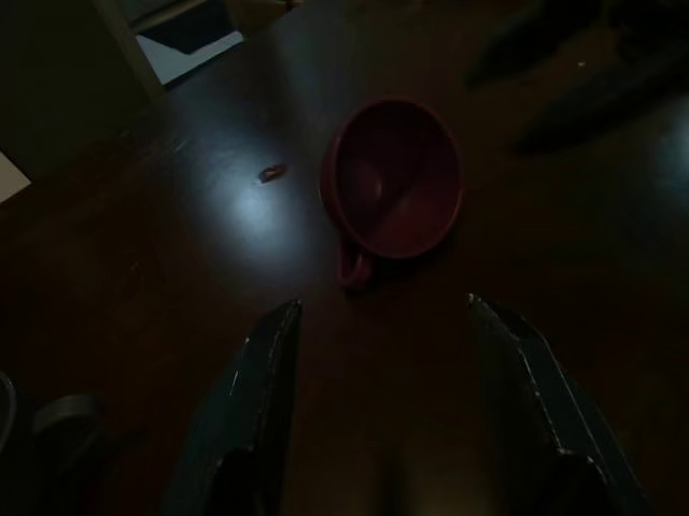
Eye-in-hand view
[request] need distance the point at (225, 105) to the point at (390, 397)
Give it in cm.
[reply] 36.4 centimetres
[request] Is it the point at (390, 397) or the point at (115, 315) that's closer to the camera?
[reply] The point at (390, 397)
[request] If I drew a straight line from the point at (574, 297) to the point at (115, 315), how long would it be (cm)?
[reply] 26.9 centimetres
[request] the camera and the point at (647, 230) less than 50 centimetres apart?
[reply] Yep
